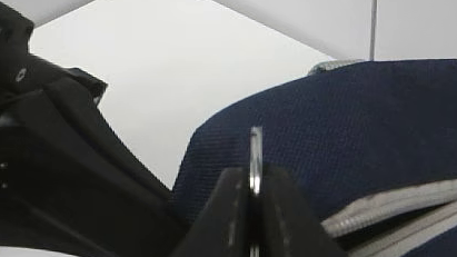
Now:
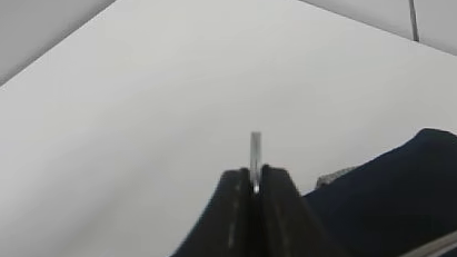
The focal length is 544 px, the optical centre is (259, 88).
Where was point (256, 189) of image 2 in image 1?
on the gripper
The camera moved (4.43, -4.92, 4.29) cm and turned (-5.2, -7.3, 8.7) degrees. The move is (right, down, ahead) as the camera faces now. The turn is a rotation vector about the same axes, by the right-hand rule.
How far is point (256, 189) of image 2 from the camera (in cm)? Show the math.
Match in image 1: it moves with the camera, so can't triangulate
Depth by eye ≈ 10.4 cm
